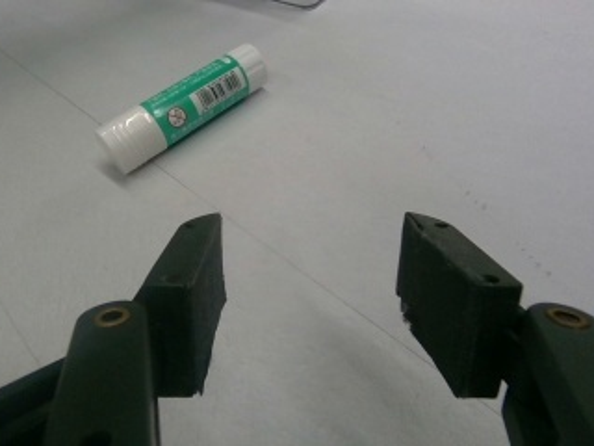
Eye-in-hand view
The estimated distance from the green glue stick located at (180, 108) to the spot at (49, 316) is eleven centimetres.
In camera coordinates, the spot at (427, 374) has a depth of thirteen centimetres.
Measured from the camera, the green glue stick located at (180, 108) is twenty centimetres away.
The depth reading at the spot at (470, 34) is twenty-five centimetres.
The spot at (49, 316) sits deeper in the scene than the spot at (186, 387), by eight centimetres.
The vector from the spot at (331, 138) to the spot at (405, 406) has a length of thirteen centimetres.
